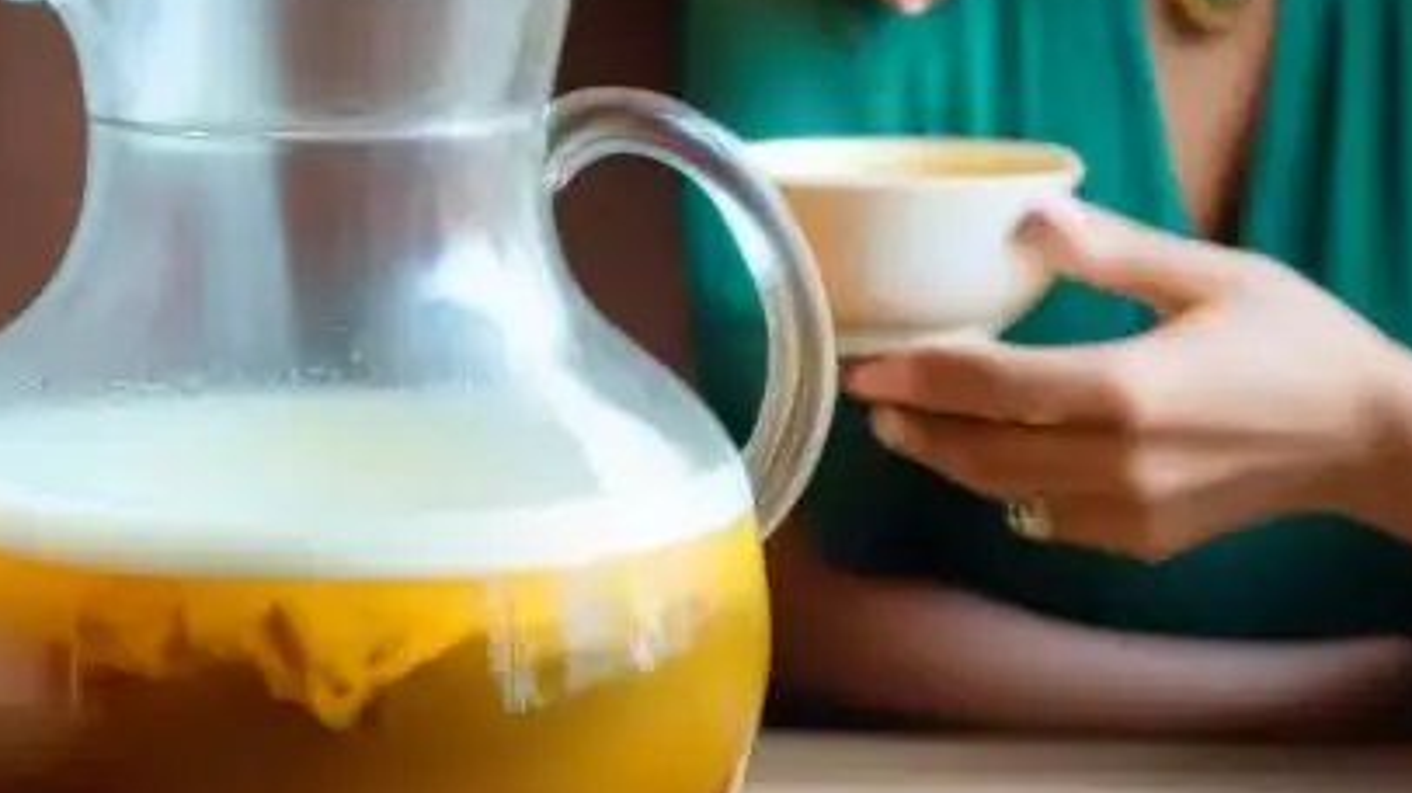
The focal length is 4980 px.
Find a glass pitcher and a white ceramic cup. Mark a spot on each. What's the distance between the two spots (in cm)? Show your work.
Glass pitcher: pixel (335, 513), depth ~ 105.2 cm
White ceramic cup: pixel (919, 231), depth ~ 126.7 cm
Gap across the image ~ 15.7 cm
Depth gap = 126.7 - 105.2 = 21.5 cm
Straight-line distance = sqrt(gap across the image**2 + depth gap**2) = sqrt(15.7**2 + 21.5**2) = 26.6 cm
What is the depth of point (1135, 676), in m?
1.475
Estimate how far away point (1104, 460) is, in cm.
127.2
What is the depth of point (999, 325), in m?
1.306
